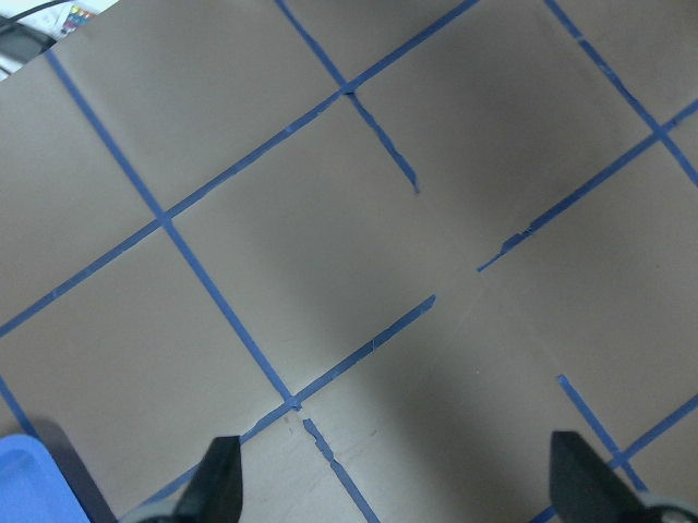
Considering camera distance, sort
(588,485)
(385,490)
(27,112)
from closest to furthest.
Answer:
(588,485) → (385,490) → (27,112)

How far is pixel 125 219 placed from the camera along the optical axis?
541 millimetres

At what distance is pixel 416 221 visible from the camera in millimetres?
533

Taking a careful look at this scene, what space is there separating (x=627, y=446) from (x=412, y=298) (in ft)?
0.86

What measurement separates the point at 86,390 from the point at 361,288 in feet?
1.01

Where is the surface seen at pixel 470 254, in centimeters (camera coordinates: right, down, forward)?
(12.2, -0.6, 52.9)

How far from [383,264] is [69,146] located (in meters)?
0.36

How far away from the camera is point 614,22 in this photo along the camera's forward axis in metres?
0.54

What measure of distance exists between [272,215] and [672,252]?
420 millimetres

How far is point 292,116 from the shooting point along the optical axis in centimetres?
54.5

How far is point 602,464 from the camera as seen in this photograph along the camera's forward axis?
12.3 centimetres

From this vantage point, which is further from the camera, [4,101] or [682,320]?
[4,101]

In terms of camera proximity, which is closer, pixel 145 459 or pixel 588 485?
pixel 588 485

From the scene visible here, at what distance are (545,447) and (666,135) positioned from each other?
35.0 cm

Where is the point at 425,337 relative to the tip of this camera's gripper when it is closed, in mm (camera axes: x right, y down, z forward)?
(63, 21, 363)

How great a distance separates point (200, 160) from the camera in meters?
0.54

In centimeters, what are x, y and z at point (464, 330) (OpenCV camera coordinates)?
(11.4, 7.3, 52.3)

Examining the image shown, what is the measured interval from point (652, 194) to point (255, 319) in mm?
437

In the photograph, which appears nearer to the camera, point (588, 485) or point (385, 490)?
point (588, 485)

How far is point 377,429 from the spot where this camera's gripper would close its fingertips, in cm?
37.7

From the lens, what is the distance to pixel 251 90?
1.798 feet

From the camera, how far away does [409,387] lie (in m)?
0.52

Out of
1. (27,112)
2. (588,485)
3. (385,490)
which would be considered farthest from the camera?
(27,112)

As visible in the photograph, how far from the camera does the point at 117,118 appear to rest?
549 millimetres

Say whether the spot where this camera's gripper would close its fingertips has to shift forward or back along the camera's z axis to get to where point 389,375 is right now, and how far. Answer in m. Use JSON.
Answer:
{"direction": "forward", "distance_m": 0.362}

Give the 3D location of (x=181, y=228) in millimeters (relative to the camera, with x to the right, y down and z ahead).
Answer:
(-184, -35, 539)

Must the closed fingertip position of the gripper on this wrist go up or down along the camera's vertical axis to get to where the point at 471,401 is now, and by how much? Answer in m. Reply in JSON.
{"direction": "down", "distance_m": 0.086}
